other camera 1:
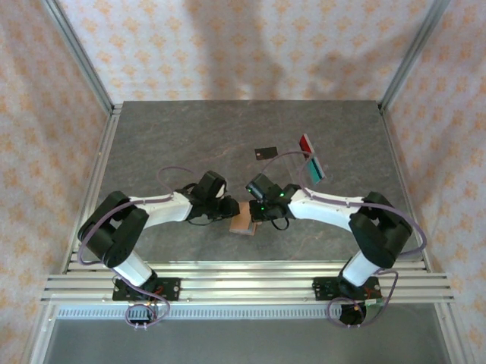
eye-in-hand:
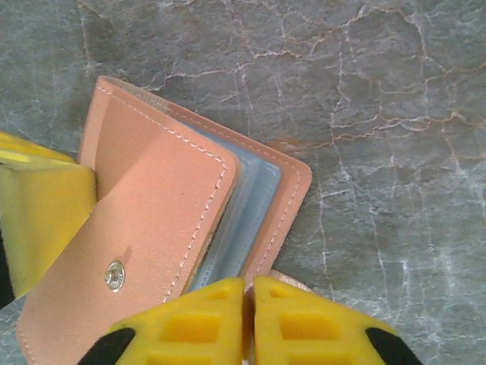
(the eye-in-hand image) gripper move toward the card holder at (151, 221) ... left: 1.1 inches, up: 0.6 inches, forward: 0.5 inches
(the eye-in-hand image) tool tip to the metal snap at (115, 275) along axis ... 0.5 inches
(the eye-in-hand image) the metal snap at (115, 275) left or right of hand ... left
